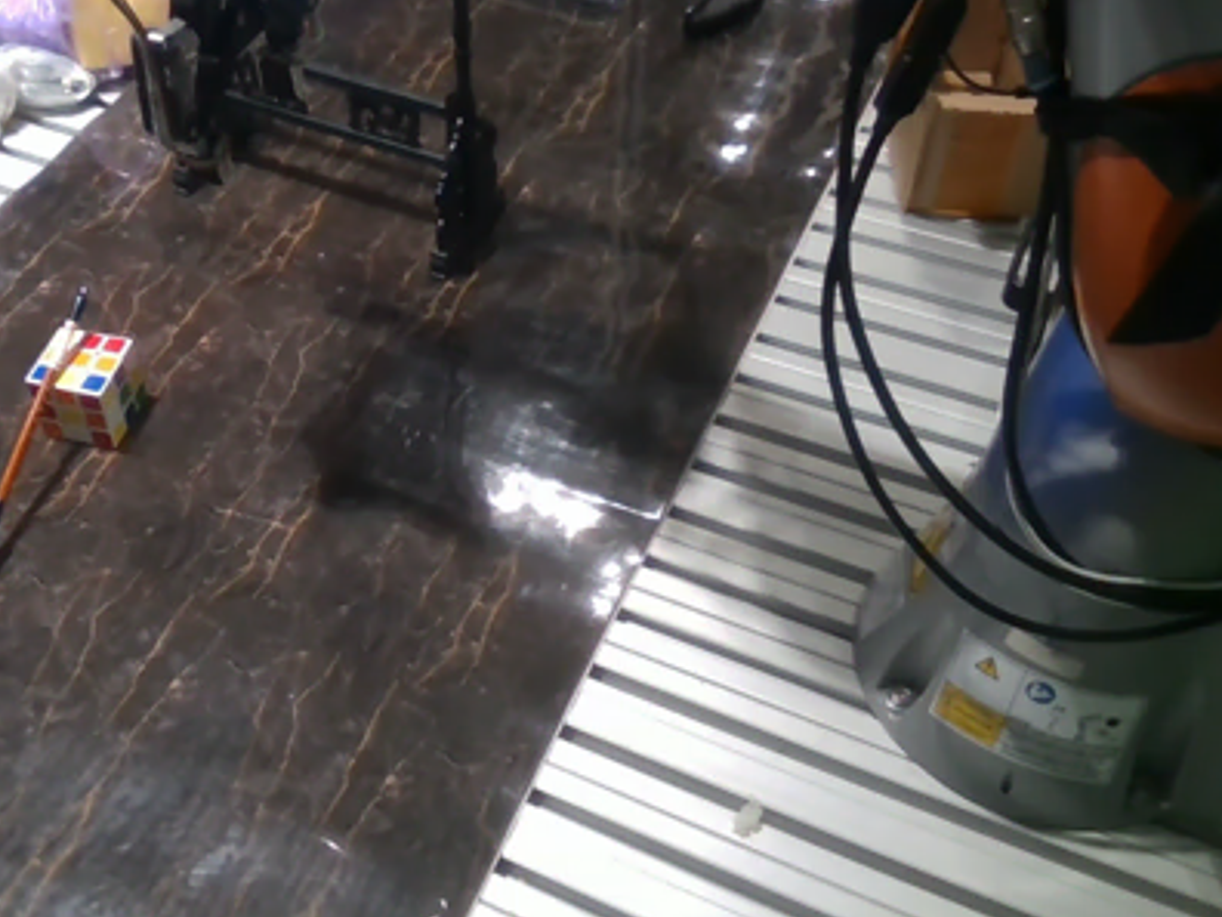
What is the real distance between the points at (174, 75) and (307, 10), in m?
0.133
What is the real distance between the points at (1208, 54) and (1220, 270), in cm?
7.0
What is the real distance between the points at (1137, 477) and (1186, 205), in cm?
11.3
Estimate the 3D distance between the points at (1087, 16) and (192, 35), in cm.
43.6
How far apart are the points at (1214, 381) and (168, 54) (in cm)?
49.4
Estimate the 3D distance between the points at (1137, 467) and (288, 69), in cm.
52.0
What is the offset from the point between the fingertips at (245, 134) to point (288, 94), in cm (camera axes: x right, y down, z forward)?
2.3, -2.9, 2.2
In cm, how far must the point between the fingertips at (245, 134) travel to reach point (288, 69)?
4.8
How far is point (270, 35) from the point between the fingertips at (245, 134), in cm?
5.9
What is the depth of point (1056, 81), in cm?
50.6
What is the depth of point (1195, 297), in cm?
47.7
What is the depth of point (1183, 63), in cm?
45.9
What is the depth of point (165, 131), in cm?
75.2
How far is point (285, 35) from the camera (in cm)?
82.1
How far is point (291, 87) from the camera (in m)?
0.851
